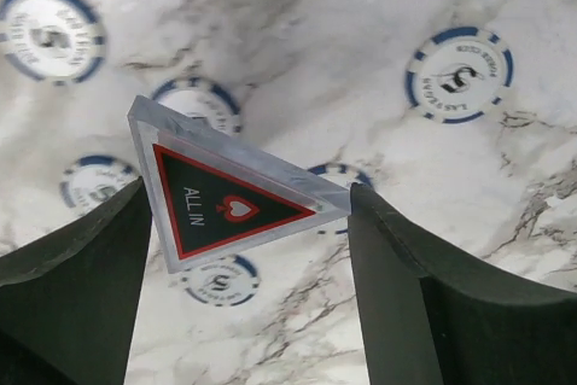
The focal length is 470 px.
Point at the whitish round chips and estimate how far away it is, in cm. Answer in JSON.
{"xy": [460, 74], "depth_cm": 18.2}
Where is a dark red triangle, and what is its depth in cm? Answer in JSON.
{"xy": [227, 202], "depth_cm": 14.5}
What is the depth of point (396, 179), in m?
0.21
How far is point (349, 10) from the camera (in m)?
0.17
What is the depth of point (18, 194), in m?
0.23
